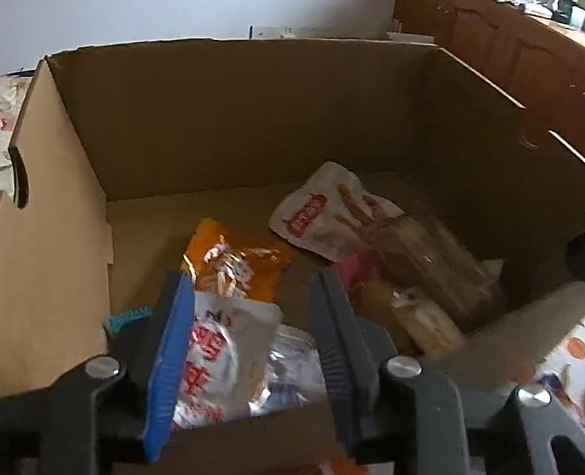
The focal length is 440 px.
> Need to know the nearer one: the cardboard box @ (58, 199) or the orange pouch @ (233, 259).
cardboard box
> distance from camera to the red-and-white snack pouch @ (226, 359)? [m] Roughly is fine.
0.21
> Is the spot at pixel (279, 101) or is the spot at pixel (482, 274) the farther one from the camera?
spot at pixel (279, 101)
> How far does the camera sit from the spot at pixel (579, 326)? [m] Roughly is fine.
0.29
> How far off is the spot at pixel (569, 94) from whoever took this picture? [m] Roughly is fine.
1.21
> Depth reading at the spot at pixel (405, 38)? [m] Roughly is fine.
1.81
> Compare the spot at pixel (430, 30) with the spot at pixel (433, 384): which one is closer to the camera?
spot at pixel (433, 384)
